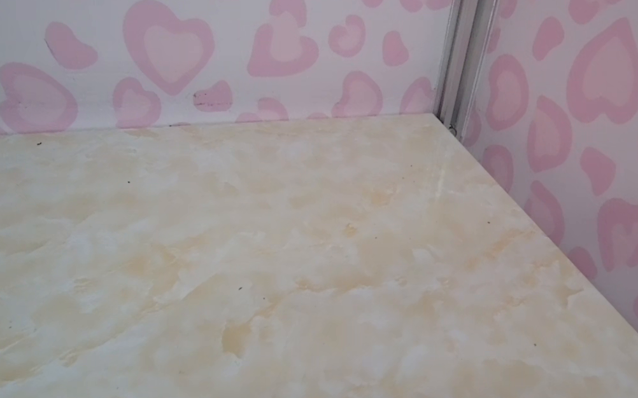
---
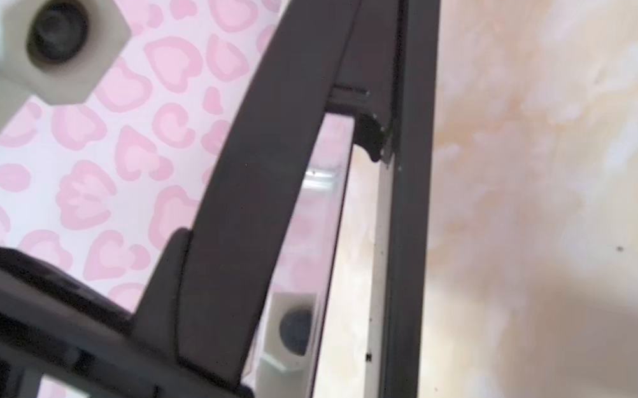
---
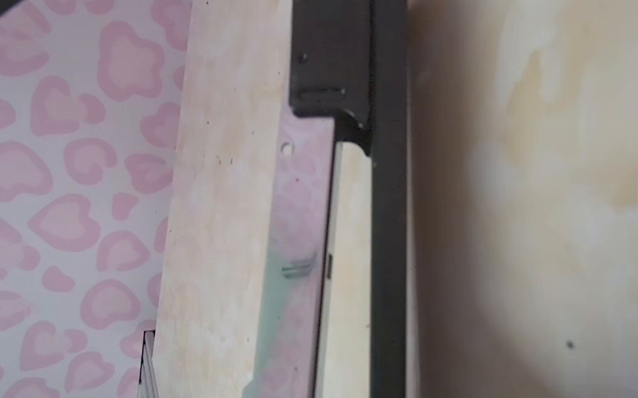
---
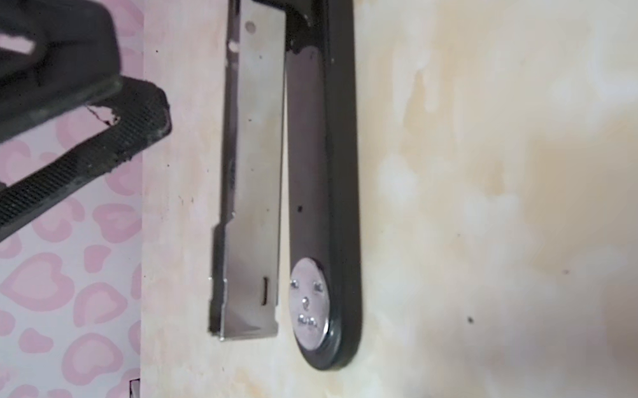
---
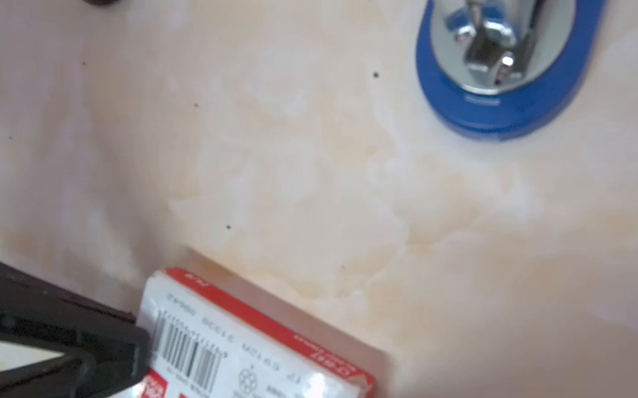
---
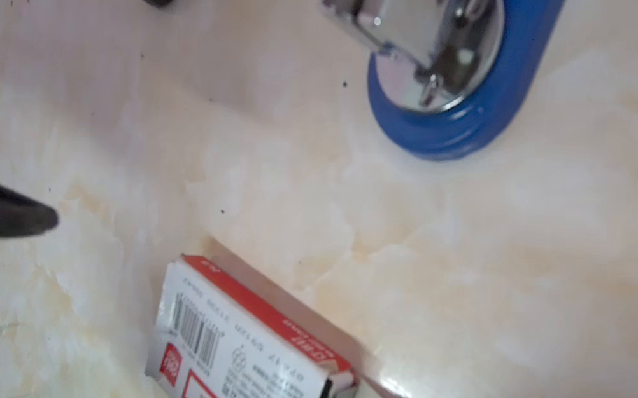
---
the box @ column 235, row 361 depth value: 116 millimeters
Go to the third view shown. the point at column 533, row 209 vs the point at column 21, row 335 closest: the point at column 533, row 209
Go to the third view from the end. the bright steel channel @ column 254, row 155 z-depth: 161 millimeters
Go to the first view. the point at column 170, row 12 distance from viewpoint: 414 millimeters
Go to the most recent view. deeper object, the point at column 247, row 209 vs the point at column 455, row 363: the point at column 247, row 209
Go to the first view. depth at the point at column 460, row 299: 262 millimeters
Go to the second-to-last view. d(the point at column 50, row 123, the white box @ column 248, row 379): 124 millimeters
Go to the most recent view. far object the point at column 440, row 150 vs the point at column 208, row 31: the point at column 208, row 31
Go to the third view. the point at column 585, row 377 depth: 70 millimeters
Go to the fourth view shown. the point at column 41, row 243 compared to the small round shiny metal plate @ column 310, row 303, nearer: the small round shiny metal plate @ column 310, row 303
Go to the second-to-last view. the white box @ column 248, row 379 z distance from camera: 109 millimeters
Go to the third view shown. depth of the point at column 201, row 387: 336 millimeters
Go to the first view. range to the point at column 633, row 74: 301 millimeters
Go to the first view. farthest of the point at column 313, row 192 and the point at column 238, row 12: the point at column 238, row 12
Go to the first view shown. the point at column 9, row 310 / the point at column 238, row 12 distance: 291 millimeters
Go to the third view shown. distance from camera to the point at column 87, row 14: 587 millimeters
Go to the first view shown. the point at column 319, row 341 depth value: 236 millimeters
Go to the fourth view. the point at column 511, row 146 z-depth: 84 millimeters
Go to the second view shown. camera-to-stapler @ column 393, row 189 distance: 87 millimeters
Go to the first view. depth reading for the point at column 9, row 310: 252 millimeters
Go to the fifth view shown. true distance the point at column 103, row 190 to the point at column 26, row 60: 66 millimeters
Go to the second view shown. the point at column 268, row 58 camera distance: 102 millimeters
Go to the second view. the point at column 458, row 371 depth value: 139 millimeters
